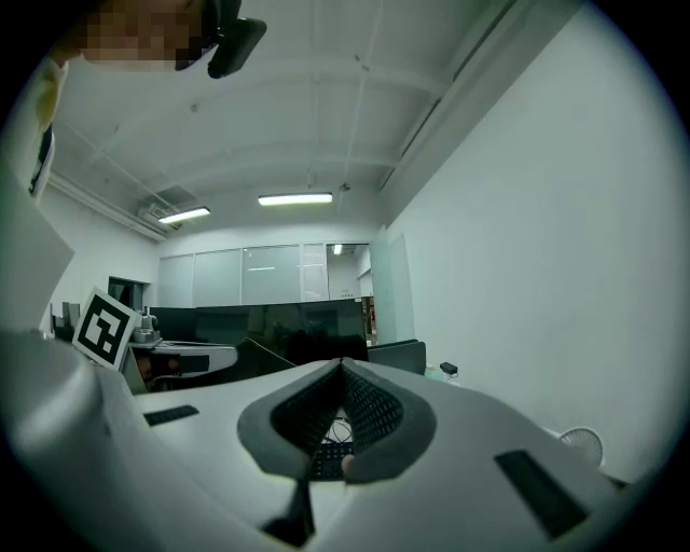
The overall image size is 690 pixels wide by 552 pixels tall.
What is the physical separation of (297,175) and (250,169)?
0.87m

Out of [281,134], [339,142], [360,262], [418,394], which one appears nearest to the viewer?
[418,394]

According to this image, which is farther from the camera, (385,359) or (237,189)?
(237,189)

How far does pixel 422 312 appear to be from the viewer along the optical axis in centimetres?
189.4

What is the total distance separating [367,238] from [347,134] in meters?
1.88

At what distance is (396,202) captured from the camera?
269.9 cm

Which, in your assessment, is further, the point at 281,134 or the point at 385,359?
the point at 281,134

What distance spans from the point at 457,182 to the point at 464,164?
7.20 inches

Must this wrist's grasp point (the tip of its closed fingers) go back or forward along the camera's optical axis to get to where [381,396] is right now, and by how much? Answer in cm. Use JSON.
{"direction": "back", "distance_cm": 3.9}

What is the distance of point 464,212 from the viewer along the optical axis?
3.937ft

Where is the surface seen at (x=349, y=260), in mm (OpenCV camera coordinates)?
(114, -387, 3408)

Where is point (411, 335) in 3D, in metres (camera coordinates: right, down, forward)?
(0.941, 0.805, 2.127)

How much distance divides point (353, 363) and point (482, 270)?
4.725 feet

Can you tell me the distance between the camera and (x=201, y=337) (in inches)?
17.40

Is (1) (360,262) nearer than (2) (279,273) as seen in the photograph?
No

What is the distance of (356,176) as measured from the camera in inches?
118.49

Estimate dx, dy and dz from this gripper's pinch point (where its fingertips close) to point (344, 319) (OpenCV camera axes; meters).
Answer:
(0.007, 0.085, 0.432)

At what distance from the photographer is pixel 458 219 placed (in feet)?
4.18

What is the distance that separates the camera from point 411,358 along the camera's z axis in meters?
0.62

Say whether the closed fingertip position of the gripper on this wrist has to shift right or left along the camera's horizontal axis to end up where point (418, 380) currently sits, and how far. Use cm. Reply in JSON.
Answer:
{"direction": "right", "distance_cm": 4.7}

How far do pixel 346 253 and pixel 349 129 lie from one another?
7.362ft

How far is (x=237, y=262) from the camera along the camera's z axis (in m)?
2.83

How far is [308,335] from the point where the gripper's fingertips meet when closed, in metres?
0.44

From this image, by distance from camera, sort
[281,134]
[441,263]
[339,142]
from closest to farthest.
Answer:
[441,263], [281,134], [339,142]

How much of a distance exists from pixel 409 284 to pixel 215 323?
7.522 feet

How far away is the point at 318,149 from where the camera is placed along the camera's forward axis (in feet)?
7.27

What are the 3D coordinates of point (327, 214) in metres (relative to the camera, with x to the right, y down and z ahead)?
(-0.345, -1.298, 3.120)
